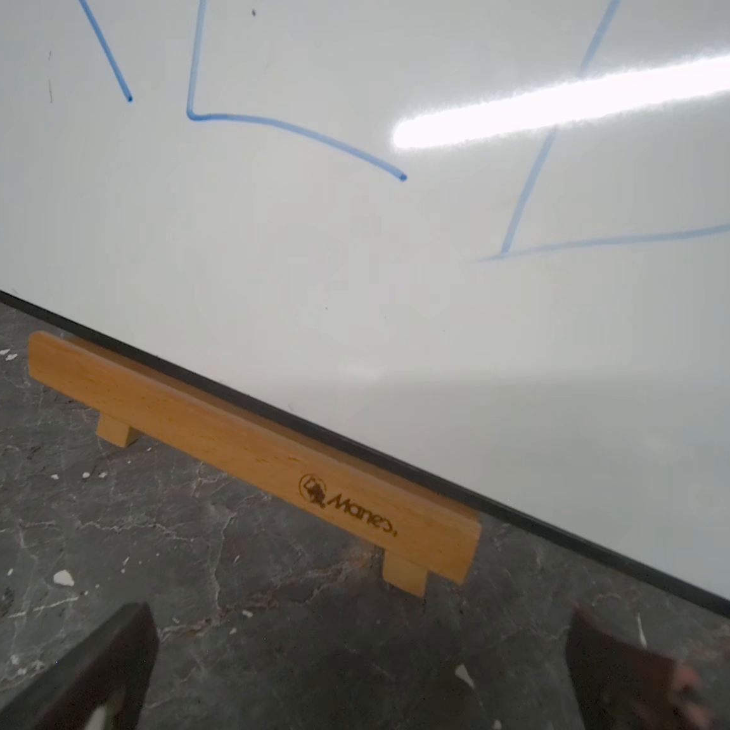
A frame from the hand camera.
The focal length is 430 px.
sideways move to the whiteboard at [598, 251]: right by 62 mm
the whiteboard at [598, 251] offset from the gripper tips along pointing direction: 57 mm
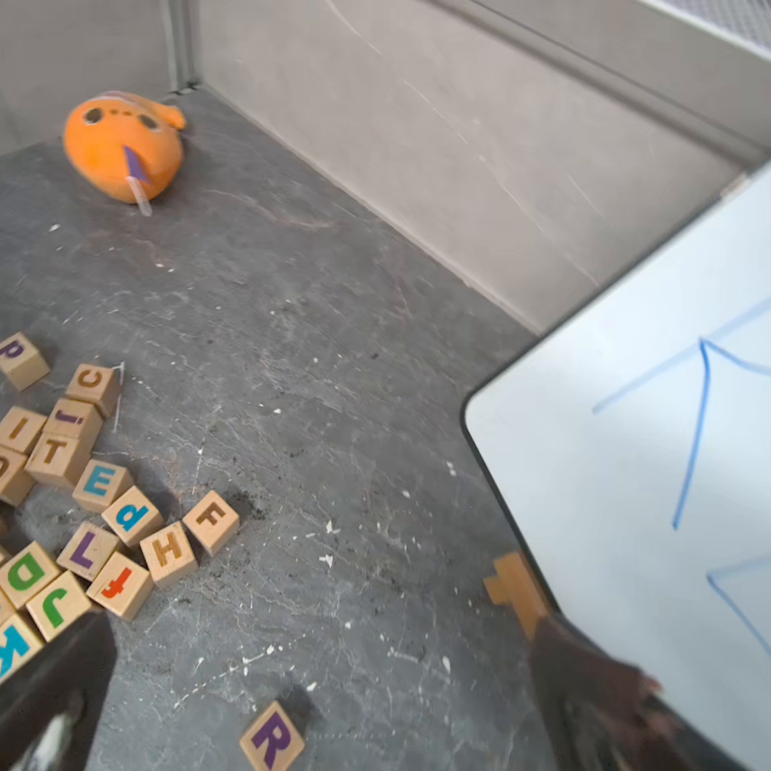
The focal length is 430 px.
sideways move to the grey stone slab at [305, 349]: left by 30 mm
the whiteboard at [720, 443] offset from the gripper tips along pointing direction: 134 mm
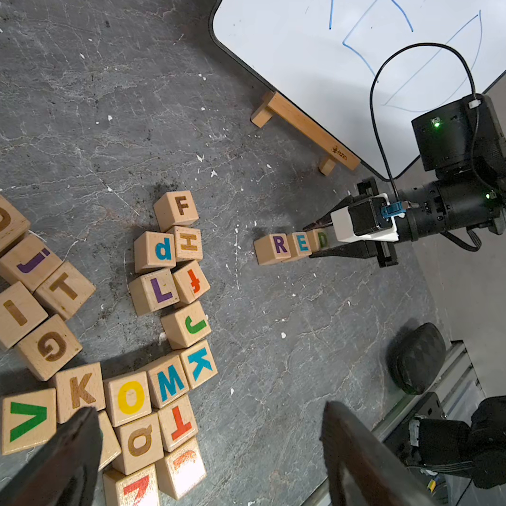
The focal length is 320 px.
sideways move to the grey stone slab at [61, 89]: left by 145 mm
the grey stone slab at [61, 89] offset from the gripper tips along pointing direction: 279 mm
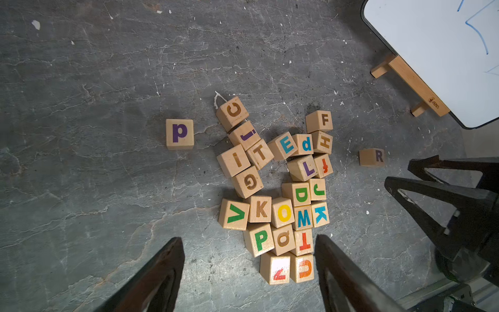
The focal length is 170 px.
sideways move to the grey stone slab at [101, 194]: left by 160 mm
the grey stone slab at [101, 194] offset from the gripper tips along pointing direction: 86 mm
